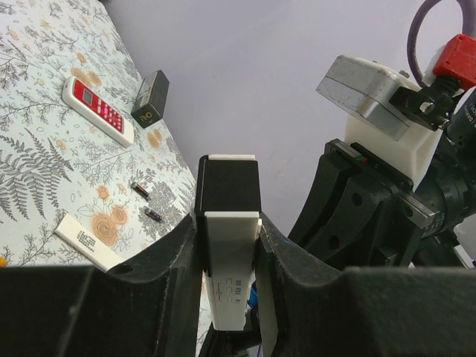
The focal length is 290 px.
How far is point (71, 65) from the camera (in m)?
0.465
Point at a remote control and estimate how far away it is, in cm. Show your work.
Position in the image: (78, 96)
Edges: (64, 84), (133, 141)
Span in the image = sqrt((133 - 64)^2 + (141 - 84)^2) = 89 px
True span ≈ 13.4 cm
Distance = focal length * true span / span in the image = 290 * 13.4 / 89 = 43.7 cm
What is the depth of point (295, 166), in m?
0.741
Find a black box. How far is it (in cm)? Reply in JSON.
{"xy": [149, 105], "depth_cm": 56.7}
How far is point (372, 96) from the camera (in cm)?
13.5
